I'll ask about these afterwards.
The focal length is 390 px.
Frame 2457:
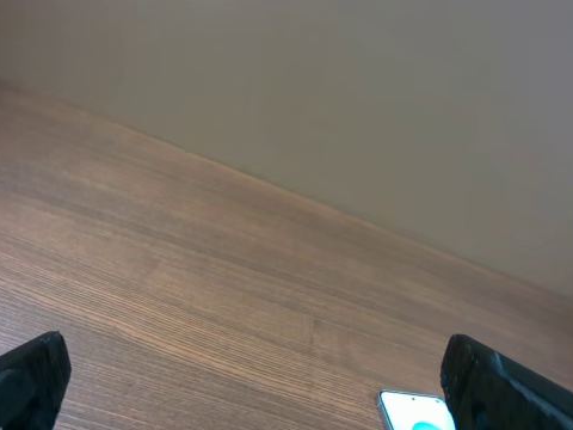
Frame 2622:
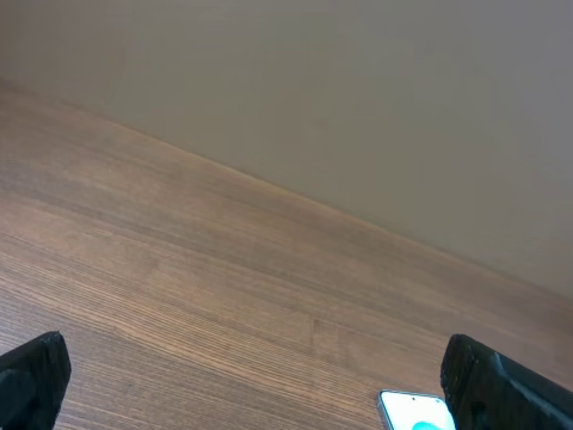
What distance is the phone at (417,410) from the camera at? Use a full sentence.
Relative to the camera, the phone at (417,410) sits at a depth of 13.1 inches.

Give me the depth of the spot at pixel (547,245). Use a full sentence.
The spot at pixel (547,245) appears at a camera distance of 26.0 inches.

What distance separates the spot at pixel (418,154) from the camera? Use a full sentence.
The spot at pixel (418,154) sits 23.8 inches from the camera.

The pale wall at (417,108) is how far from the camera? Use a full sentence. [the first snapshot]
The depth of the pale wall at (417,108) is 22.5 inches.

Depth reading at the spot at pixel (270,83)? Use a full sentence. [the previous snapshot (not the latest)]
Measured from the camera, the spot at pixel (270,83) is 22.3 inches away.

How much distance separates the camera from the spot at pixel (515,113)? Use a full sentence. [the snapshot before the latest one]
Seen from the camera, the spot at pixel (515,113) lies at a depth of 22.4 inches.

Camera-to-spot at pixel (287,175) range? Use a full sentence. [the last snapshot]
The spot at pixel (287,175) lies at roughly 24.9 inches from the camera.

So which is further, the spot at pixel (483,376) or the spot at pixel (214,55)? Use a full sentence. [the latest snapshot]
Of the spot at pixel (483,376) and the spot at pixel (214,55), the one with the larger depth is the spot at pixel (214,55).

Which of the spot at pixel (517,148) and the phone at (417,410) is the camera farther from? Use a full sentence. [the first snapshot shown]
Of the spot at pixel (517,148) and the phone at (417,410), the one farther from the camera is the spot at pixel (517,148).

